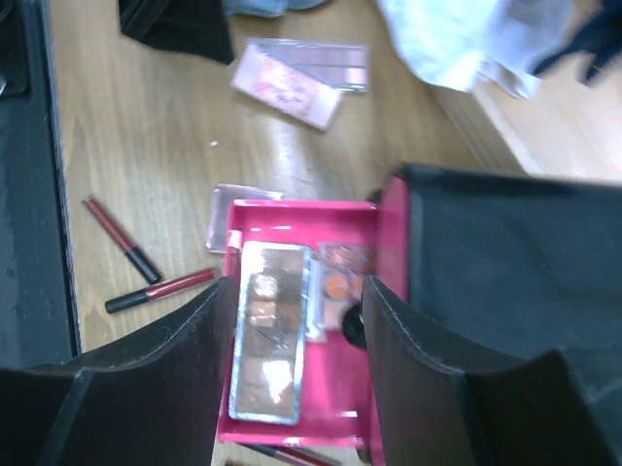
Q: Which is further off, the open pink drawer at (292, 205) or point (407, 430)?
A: the open pink drawer at (292, 205)
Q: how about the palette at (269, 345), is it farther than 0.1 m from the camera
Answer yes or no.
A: yes
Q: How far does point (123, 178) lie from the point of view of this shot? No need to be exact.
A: 0.37 m
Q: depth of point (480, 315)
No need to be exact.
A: 0.20 m
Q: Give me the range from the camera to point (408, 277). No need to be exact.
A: 0.20 m
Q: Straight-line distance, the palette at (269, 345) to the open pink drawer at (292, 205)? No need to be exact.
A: 0.10 m
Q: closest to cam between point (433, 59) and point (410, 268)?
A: point (410, 268)
